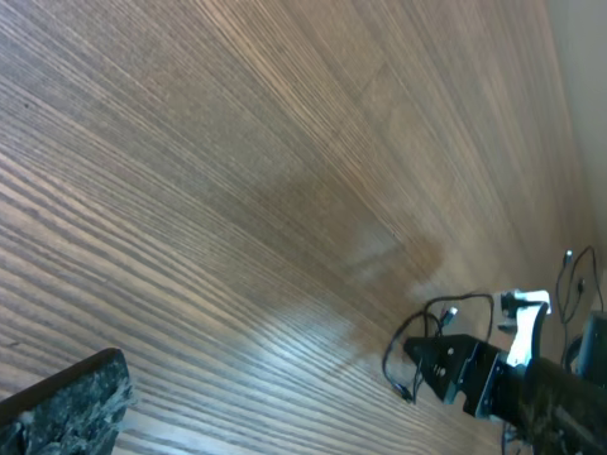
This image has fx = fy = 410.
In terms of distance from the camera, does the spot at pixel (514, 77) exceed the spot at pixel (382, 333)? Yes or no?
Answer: Yes
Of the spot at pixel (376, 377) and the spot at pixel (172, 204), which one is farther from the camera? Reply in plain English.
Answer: The spot at pixel (376, 377) is more distant.
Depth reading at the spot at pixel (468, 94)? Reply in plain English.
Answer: About 42.4 cm from the camera.
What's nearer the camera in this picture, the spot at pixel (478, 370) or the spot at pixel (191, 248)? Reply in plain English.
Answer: Should be the spot at pixel (191, 248).
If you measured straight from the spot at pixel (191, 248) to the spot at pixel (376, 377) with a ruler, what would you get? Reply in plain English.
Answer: Roughly 25.4 cm in a straight line.
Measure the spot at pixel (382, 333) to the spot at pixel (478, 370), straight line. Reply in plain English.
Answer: Approximately 9.5 cm.
